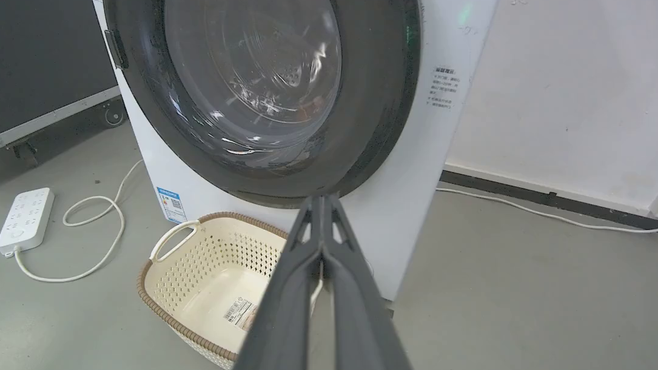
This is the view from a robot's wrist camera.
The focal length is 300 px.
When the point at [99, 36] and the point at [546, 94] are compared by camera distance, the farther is the point at [99, 36].
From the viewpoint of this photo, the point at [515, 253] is 79 cm away.
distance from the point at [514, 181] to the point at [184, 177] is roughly 95 cm
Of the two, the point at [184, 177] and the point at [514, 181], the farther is the point at [514, 181].
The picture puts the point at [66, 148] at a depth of 110 cm.
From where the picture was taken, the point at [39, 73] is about 89 cm away.
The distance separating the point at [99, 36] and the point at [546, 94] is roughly 148 cm.
